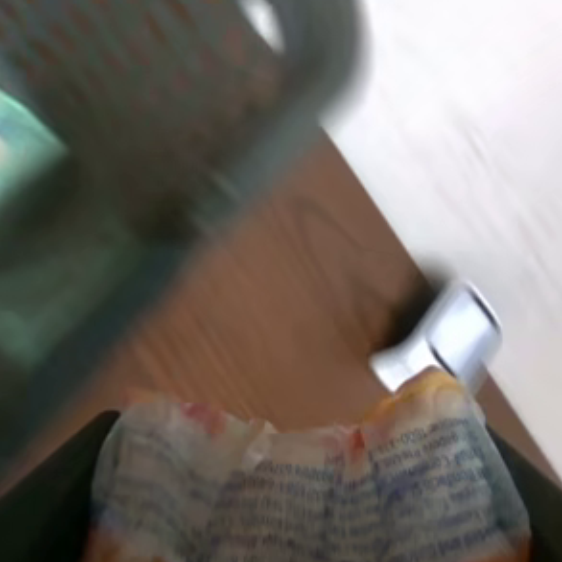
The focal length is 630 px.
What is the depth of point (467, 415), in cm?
7.6
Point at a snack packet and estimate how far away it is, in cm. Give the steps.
Position in the image: (384, 493)
Edge pixels: (99, 469), (507, 471)
Span in pixels = √((507 − 99)² + (471 − 469)²) = 408 px
Actual span ≈ 5.0 cm
Depth = focal length × actual span ÷ span in pixels = 630 × 5.0 ÷ 408 = 7.7 cm
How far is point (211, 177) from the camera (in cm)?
23.5
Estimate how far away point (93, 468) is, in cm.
8.5
